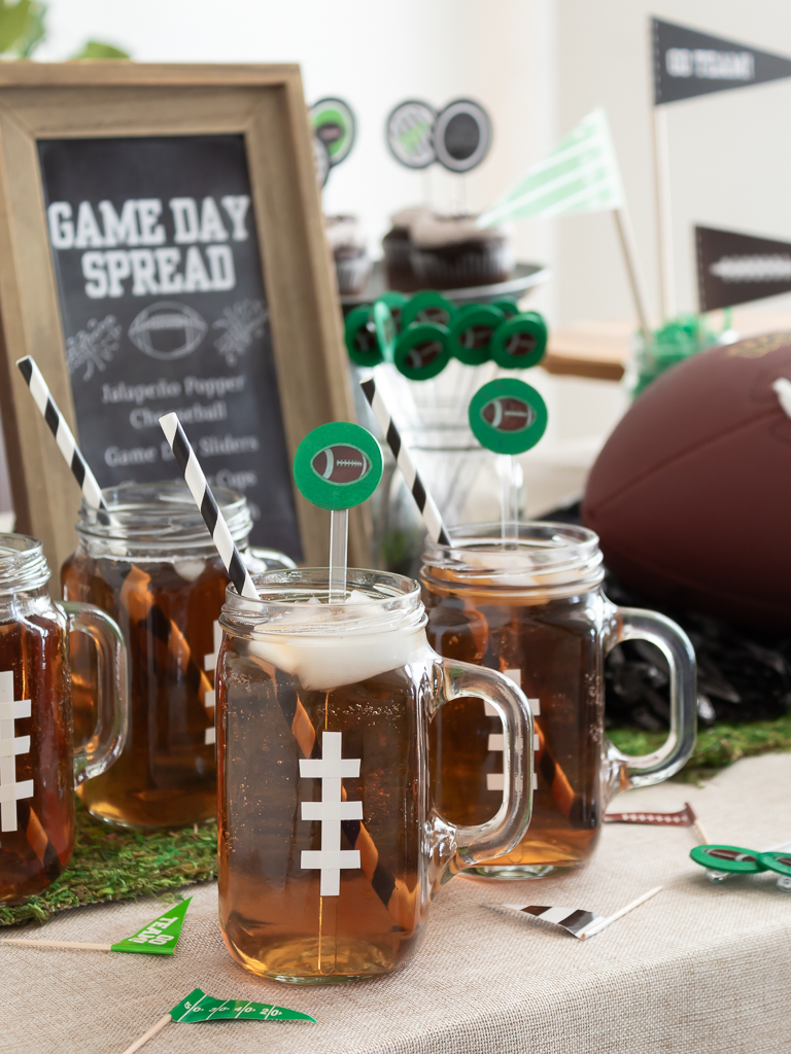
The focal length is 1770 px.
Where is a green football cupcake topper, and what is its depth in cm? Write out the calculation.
Location: (337, 484)
Endpoints: (337, 602), (339, 421)
Size in pixels = sqrt((339 - 337)**2 + (602 - 421)**2) = 181 px
True size ~ 5.9 cm
Distance = focal length * true size / size in pixels = 1770 * 5.9 / 181 = 57.7 cm
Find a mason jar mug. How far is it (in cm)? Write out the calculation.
Location: (344, 777)
Endpoints: (335, 979), (350, 571)
Size in pixels = sqrt((350 - 335)**2 + (979 - 571)**2) = 408 px
True size ~ 13.3 cm
Distance = focal length * true size / size in pixels = 1770 * 13.3 / 408 = 57.7 cm
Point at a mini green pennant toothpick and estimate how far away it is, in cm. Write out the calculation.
Location: (231, 1010)
Endpoints: (174, 1007), (314, 1018)
Size in pixels = sqrt((314 - 174)**2 + (1018 - 1007)**2) = 140 px
True size ~ 4.5 cm
Distance = focal length * true size / size in pixels = 1770 * 4.5 / 140 = 56.9 cm
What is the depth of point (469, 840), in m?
0.607
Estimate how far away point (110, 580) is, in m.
0.686
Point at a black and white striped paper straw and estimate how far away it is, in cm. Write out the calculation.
Location: (208, 506)
Endpoints: (166, 413), (250, 599)
Size in pixels = sqrt((250 - 166)**2 + (599 - 413)**2) = 204 px
True size ~ 6.8 cm
Distance = focal length * true size / size in pixels = 1770 * 6.8 / 204 = 59.0 cm
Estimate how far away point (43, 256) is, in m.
0.847
